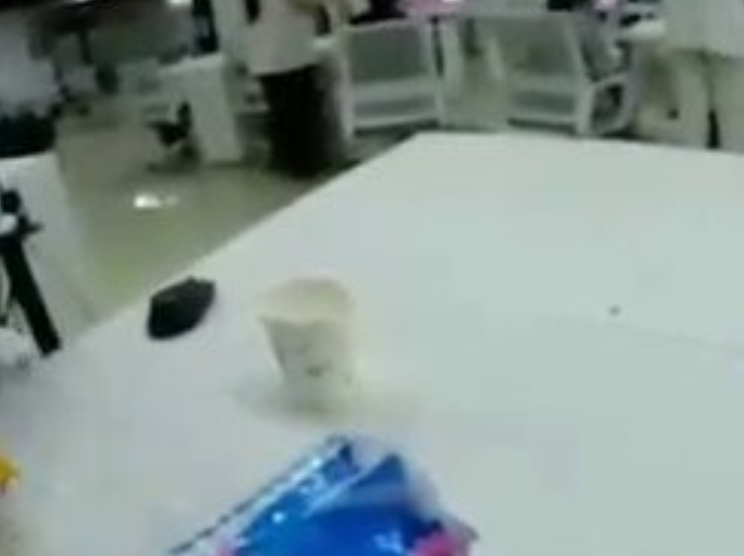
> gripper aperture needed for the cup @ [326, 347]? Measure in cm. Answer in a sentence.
Edge to edge, the cup @ [326, 347] spans 6.0 centimeters.
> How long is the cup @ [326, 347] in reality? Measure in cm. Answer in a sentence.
The longest visible dimension of the cup @ [326, 347] is 10.1 centimeters.
